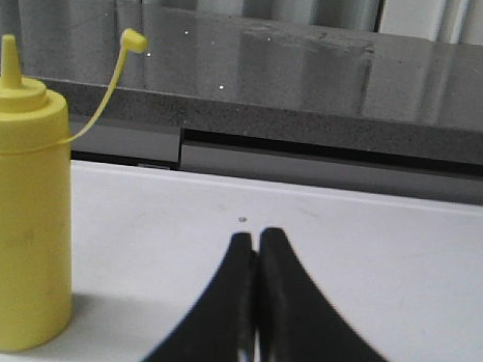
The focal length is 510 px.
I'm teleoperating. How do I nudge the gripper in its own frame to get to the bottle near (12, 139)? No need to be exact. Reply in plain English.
It's 14 cm left, 4 cm down and 17 cm forward.
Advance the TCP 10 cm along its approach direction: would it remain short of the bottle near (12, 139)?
yes
